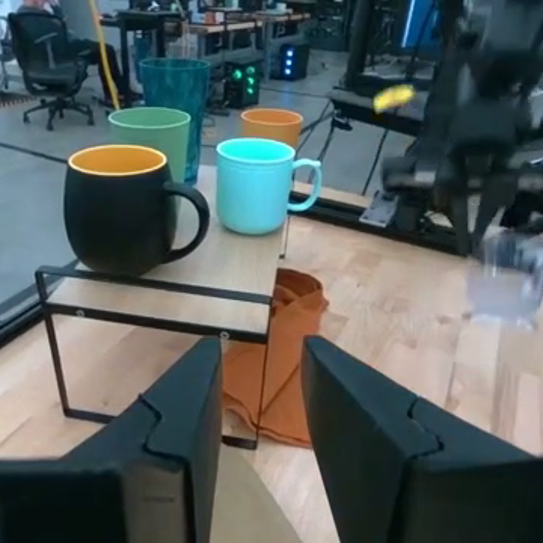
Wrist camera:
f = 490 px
Operator: Reading the scene right to left like a line of text, which comes first, the handle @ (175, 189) or the blue mug @ (260, 165)?
Robot: the blue mug
Operator: If the arm swaps the places of the orange cup and the black mug @ (118, 190), which way does the black mug @ (118, 190) travel in the image, left or right?
Robot: right
Operator: If the black mug @ (118, 190) were in the middle of the frame, which direction, left or right, would the camera turn to put the orange cup there instead?
Robot: right
